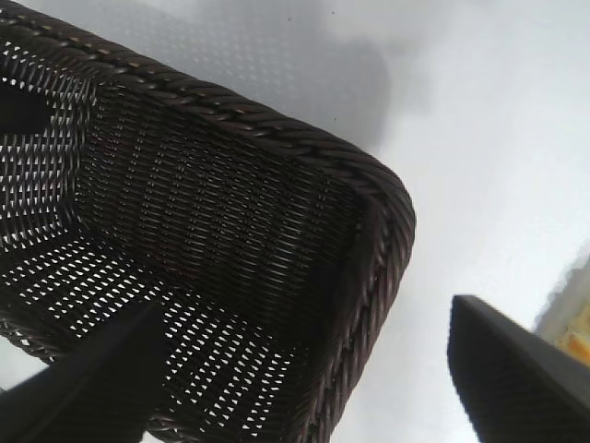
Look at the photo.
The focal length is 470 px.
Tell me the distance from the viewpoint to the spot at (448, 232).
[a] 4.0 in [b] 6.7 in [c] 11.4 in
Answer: [c] 11.4 in
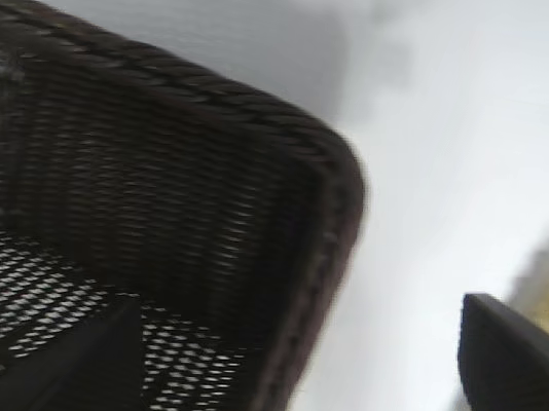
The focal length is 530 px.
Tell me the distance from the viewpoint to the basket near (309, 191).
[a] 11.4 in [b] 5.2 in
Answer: [a] 11.4 in
